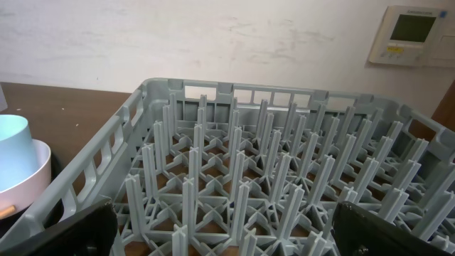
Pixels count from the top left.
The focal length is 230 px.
Query: Does the rack at (234,163) lie left or right of the jaws?
Result: right
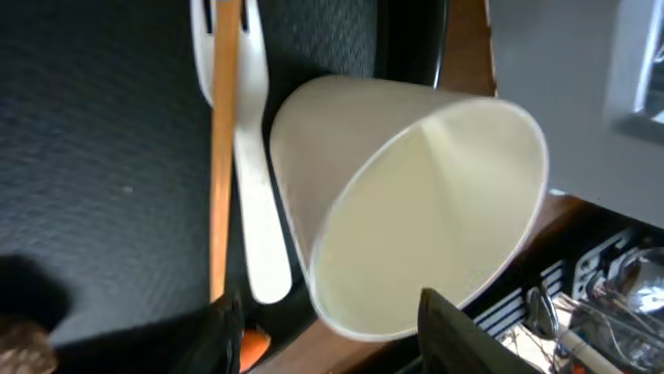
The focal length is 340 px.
Query: Does the cream cup at (416,208) lie left or right of the jaws?
Result: right
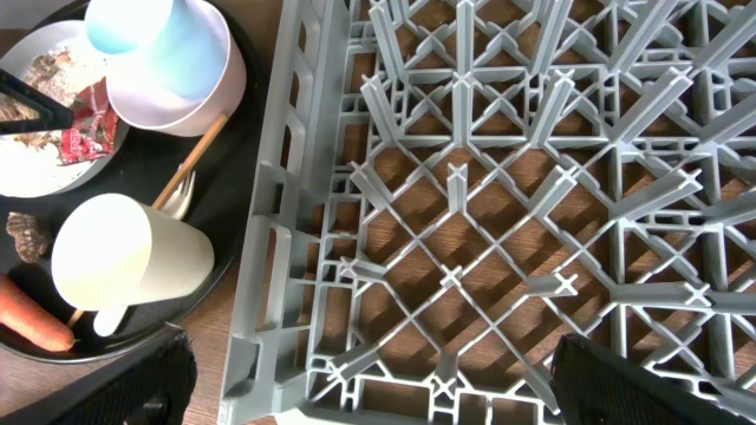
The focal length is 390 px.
Query: Does the white plate at (34,177) lie left or right of the jaws?
Result: left
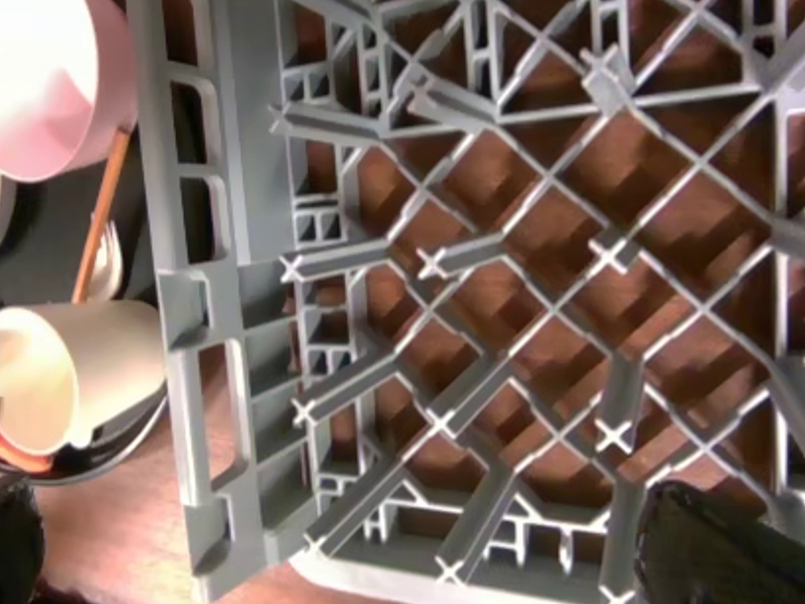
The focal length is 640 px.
Query: Does the pink bowl at (30,52) lie left or right of the jaws?
Result: left
